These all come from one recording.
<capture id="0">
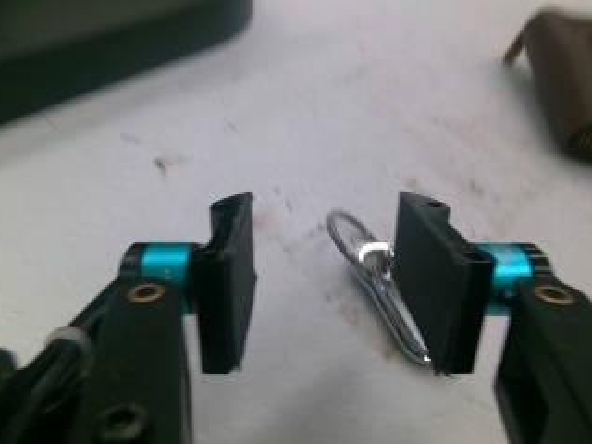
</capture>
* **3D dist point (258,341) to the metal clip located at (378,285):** 5.5 centimeters.
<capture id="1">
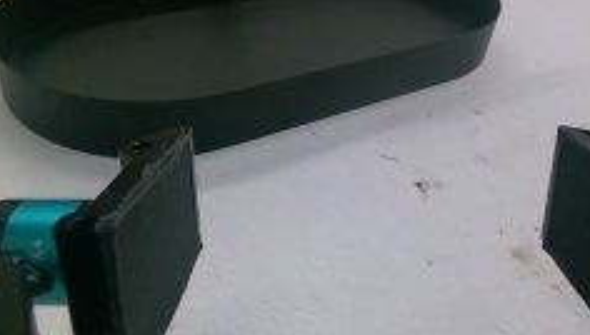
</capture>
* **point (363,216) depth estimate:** 22.4 centimeters.
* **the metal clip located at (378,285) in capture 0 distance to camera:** 16.8 centimeters.
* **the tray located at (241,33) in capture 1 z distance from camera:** 33.2 centimeters.
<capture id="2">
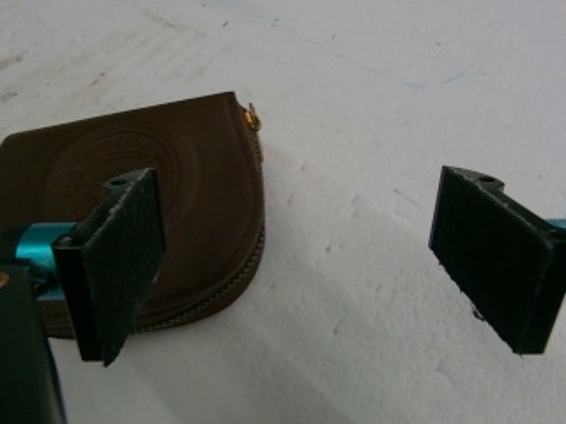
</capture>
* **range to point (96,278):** 7.1 centimeters.
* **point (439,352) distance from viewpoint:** 14.0 centimeters.
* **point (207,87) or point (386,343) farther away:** Point (207,87).
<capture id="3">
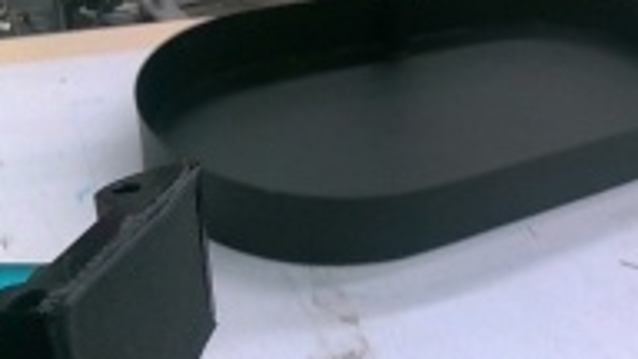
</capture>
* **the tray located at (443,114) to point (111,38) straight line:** 18.2 centimeters.
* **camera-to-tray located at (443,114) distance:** 33.7 centimeters.
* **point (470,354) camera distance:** 22.1 centimeters.
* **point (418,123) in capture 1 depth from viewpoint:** 27.7 centimeters.
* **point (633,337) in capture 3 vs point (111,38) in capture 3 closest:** Point (633,337) in capture 3.
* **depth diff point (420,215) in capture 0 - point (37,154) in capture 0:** -8.6 centimeters.
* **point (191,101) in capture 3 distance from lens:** 33.4 centimeters.
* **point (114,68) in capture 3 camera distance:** 36.9 centimeters.
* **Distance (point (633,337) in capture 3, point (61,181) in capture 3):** 21.9 centimeters.
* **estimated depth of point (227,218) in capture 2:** 12.6 centimeters.
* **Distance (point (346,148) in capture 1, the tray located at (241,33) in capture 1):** 11.9 centimeters.
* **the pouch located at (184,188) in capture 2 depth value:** 13.0 centimeters.
